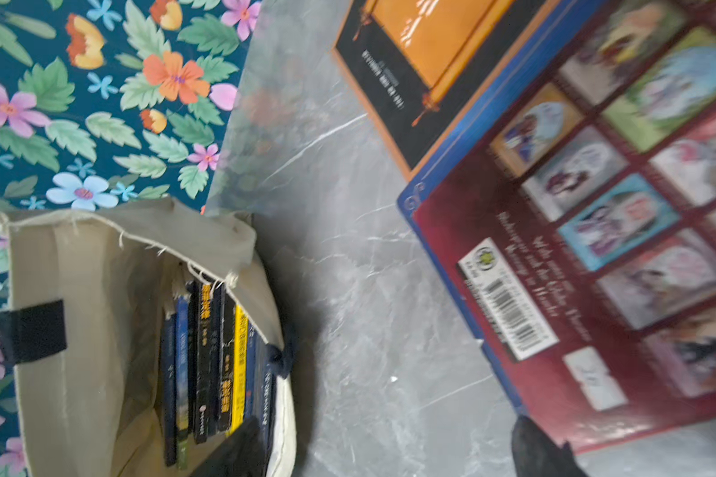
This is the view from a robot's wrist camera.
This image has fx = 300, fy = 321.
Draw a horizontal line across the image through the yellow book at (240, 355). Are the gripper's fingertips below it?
Yes.
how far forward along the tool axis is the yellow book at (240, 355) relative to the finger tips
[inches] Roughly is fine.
Approximately 8 in.
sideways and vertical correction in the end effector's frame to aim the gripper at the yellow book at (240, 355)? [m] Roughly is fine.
Move the gripper 0.17 m left and 0.16 m down.
